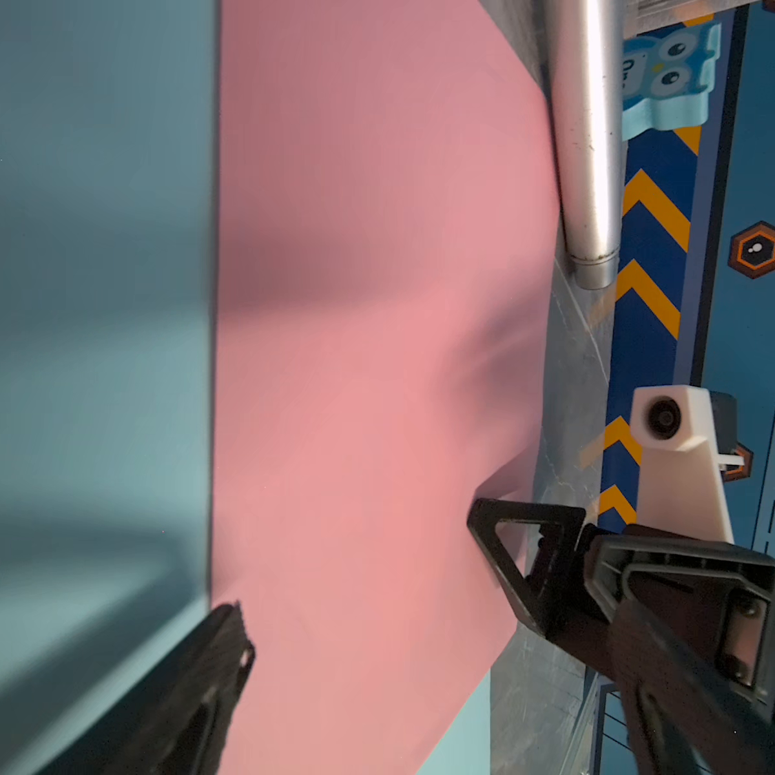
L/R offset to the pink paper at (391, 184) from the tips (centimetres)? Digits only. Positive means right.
-1.3

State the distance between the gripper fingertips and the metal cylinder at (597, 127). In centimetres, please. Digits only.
22.2

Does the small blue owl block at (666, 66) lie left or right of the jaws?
right

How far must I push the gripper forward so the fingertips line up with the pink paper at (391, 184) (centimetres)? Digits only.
8.4

